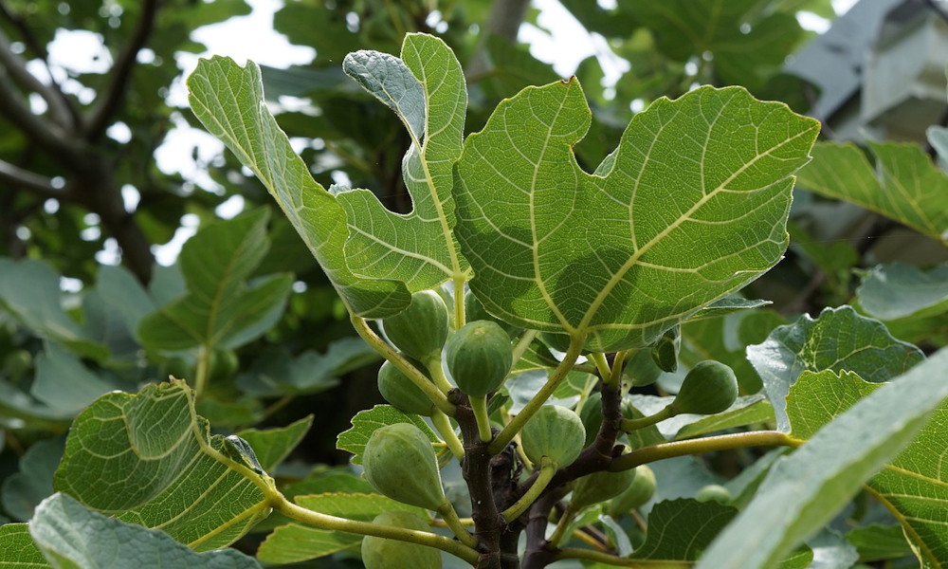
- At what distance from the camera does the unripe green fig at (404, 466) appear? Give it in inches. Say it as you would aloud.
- twenty-five inches
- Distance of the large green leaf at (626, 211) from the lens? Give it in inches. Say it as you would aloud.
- twenty-four inches
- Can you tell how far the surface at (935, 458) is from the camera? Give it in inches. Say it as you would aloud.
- twenty-six inches
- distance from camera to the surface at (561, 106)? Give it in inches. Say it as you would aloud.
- twenty-four inches
